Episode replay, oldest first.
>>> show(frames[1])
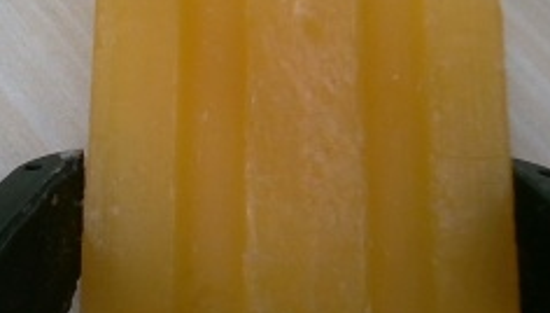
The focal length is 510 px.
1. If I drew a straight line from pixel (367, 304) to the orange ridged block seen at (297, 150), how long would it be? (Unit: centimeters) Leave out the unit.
2.4
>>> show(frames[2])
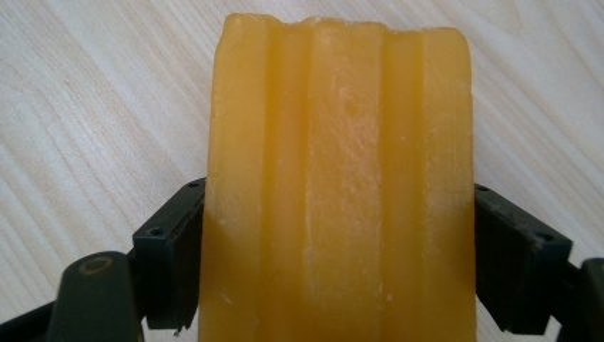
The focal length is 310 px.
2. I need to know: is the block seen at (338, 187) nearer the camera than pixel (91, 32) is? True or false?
True
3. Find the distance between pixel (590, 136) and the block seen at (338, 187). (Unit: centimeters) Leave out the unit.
11.3
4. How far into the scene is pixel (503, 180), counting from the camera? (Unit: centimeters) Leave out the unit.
11.5
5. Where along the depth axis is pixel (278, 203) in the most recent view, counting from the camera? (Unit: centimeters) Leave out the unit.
7.2
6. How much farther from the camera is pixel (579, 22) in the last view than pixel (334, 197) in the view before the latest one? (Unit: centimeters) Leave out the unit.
4.8
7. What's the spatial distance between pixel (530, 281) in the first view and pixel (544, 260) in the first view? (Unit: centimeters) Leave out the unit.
0.5
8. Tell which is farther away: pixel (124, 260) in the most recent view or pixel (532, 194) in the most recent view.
pixel (532, 194) in the most recent view
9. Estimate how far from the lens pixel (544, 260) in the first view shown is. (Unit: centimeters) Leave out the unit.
8.1
